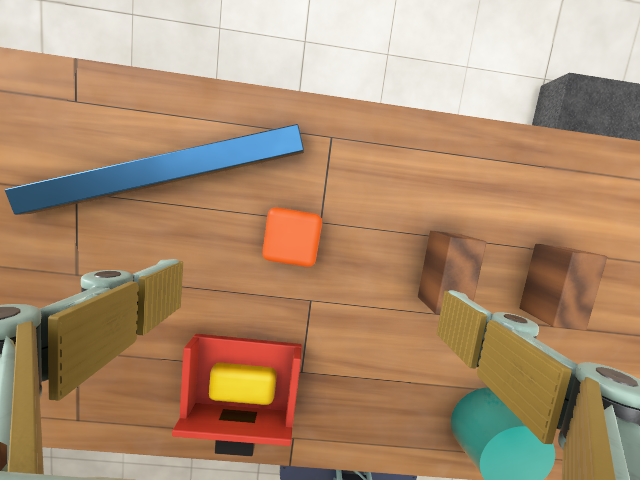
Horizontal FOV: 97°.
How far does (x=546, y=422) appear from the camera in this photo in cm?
11.0

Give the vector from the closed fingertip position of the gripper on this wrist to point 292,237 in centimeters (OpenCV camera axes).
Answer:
(-3.0, -4.3, 16.2)

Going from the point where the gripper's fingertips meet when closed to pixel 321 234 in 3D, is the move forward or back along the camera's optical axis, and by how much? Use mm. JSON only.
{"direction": "forward", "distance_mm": 189}

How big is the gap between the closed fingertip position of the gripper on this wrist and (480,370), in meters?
0.104

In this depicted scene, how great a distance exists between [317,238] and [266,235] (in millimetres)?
64

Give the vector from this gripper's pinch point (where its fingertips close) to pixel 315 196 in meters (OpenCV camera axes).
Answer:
(-0.002, -0.097, 0.181)

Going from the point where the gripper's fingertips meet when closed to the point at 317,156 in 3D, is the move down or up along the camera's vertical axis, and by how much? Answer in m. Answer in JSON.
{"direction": "up", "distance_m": 0.147}

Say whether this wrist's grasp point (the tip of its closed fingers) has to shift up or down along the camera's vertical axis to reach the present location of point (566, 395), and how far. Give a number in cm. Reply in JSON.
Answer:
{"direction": "down", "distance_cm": 2.3}

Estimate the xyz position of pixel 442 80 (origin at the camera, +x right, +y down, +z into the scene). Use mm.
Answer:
(452, -589, 1057)

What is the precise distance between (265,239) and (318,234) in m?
0.067

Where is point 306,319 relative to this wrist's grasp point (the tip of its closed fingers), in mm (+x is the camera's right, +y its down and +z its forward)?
(-15, 72, 208)

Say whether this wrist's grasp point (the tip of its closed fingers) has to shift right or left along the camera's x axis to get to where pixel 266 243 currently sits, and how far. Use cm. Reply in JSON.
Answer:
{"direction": "left", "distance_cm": 6.3}

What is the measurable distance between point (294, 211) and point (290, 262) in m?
0.065

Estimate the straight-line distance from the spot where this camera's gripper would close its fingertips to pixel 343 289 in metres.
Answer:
0.208

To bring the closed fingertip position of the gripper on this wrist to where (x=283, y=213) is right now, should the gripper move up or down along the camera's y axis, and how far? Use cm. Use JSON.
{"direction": "up", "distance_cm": 7.3}

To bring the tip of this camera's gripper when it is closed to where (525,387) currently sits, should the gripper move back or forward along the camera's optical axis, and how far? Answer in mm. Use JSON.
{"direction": "back", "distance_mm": 74}

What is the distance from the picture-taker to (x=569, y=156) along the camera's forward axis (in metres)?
0.380

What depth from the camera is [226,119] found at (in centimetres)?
35.8

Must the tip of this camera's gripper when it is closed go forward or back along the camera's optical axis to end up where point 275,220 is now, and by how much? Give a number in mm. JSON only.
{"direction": "forward", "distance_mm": 158}

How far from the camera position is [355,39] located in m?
1.024
